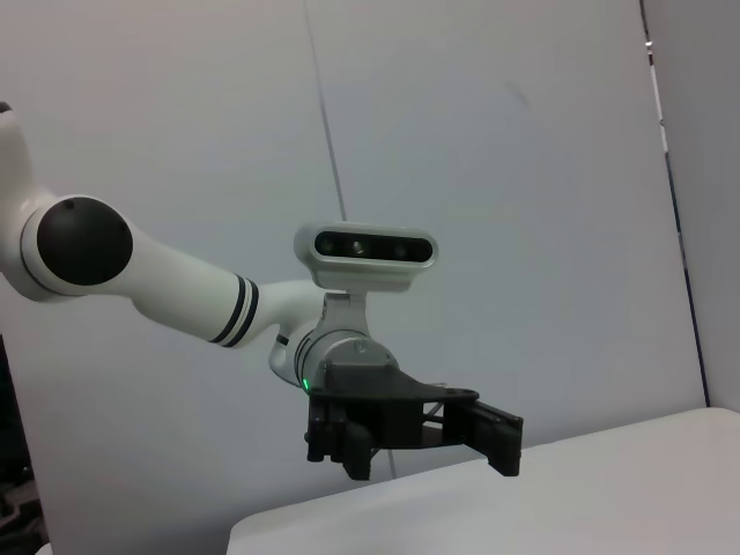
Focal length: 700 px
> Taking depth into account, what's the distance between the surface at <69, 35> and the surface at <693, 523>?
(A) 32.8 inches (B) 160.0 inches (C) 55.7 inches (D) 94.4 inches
(A)
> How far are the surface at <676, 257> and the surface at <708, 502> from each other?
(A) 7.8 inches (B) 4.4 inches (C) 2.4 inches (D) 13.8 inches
(D)
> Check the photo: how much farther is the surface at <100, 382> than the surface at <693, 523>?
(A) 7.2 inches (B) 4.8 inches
(A)
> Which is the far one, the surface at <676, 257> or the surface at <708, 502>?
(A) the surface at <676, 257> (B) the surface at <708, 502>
(A)
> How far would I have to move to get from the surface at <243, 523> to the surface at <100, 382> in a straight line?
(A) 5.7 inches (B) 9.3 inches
(B)
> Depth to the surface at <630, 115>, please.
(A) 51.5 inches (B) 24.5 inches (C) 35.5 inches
(C)
